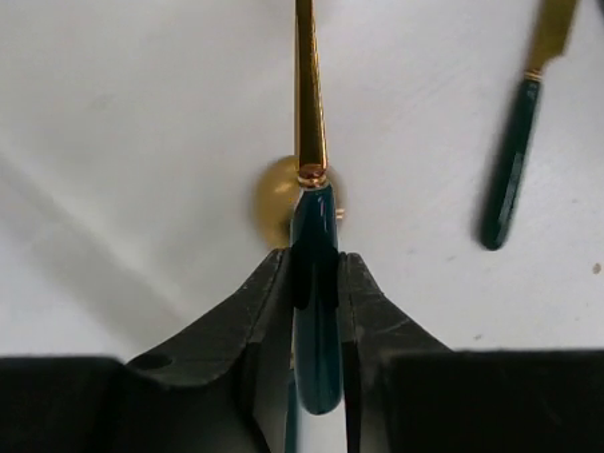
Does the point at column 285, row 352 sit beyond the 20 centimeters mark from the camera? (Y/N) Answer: N
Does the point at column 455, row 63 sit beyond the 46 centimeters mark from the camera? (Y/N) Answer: N
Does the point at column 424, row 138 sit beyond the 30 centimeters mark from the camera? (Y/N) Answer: N
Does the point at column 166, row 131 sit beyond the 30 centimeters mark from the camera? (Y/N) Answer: N
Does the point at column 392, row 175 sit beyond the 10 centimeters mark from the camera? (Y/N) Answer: Y
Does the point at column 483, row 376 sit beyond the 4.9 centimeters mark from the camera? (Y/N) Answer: N
